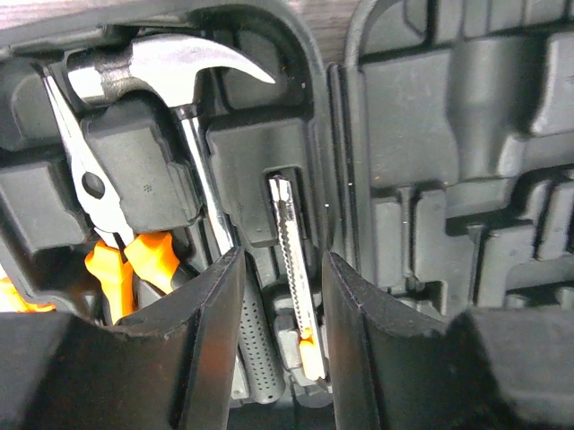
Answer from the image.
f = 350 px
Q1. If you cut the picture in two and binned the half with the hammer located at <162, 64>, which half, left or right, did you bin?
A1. left

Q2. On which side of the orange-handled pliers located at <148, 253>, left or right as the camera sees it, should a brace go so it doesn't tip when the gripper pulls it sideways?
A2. right

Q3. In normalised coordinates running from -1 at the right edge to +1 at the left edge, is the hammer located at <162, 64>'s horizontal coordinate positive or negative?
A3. positive

